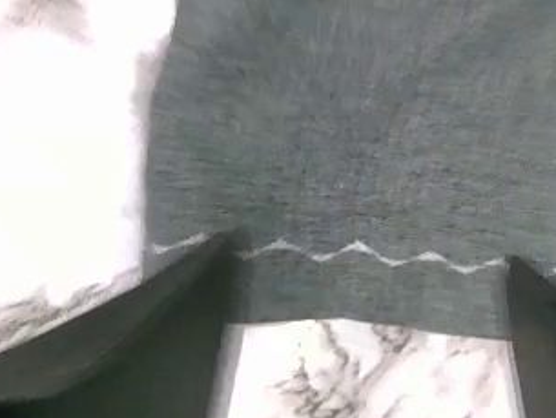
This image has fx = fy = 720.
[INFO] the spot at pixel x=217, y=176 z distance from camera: 8.3in
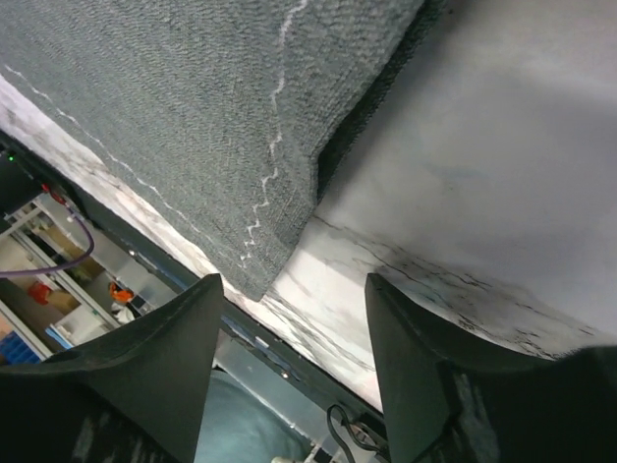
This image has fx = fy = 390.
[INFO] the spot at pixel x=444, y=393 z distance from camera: 2.6in
